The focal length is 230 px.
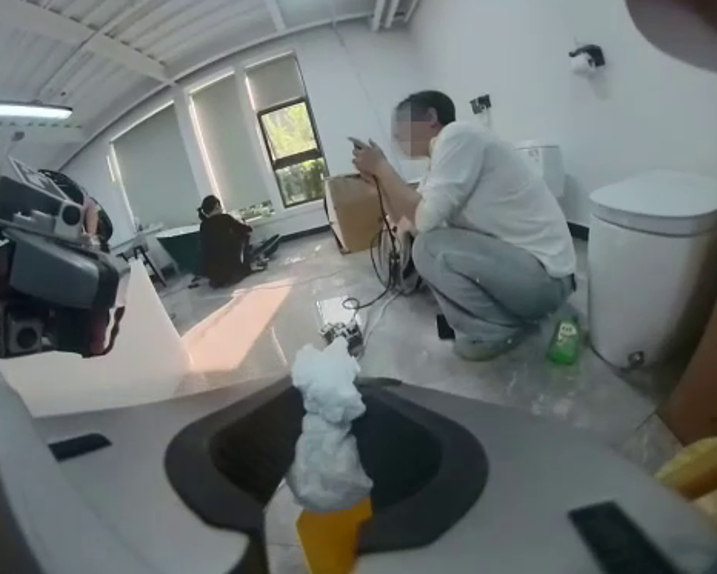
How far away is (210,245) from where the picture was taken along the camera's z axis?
1.713 meters

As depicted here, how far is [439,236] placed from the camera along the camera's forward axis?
61.6 centimetres

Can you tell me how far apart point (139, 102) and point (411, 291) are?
13.456ft

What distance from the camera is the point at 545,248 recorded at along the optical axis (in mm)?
543

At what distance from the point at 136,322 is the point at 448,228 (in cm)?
116.2

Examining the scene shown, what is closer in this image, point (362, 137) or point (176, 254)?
point (176, 254)

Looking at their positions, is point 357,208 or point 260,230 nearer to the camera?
point 357,208

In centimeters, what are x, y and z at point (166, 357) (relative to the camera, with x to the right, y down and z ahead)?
(-82.0, 33.4, 81.2)

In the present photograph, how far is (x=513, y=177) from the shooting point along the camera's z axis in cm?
52.5

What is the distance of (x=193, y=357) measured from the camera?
0.989 metres

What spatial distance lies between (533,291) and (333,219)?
153.4cm

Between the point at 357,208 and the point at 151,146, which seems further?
the point at 151,146

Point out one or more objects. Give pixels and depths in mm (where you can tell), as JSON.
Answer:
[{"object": "person crouches", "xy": [480, 225], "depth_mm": 611}, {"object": "white lidded bin", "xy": [659, 256]}, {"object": "crumpled white tissue", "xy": [330, 431]}, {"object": "green bottle", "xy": [560, 339]}]

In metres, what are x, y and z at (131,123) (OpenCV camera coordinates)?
(-3.222, -2.282, 1.919)

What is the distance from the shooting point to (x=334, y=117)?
92.39 inches

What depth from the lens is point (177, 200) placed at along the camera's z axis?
2.532 meters

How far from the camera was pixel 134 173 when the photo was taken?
2.267 m

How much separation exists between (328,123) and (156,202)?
270.3 centimetres
